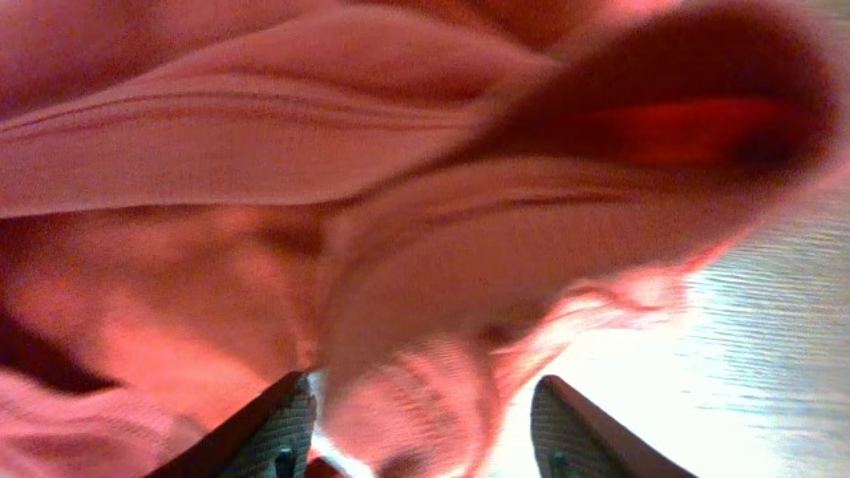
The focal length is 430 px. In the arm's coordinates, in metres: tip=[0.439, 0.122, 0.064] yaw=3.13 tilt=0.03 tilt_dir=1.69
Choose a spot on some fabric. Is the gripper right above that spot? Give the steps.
Fabric: pixel (323, 183)
Where the gripper would land: (421, 275)
Error right in the picture ≈ -0.030 m
Error up in the picture ≈ 0.029 m
Picture right, in the arm's axes = (cos(yaw), sin(yaw)) = (cos(3.13), sin(3.13)) = (-1.000, 0.012)
Picture up, in the arm's axes = (-sin(yaw), cos(yaw)) = (-0.012, -1.000)
Move = error right · picture right + error up · picture up = -0.030 · (-1.000, 0.012) + 0.029 · (-0.012, -1.000) = (0.030, -0.029) m
New position = tip + move = (0.439, 0.122) + (0.030, -0.029) = (0.469, 0.093) m
Length of the move = √(0.030² + (-0.029)²) = 0.042 m
Lined up (within 0.02 m)? 0.042 ≥ 0.02, so no
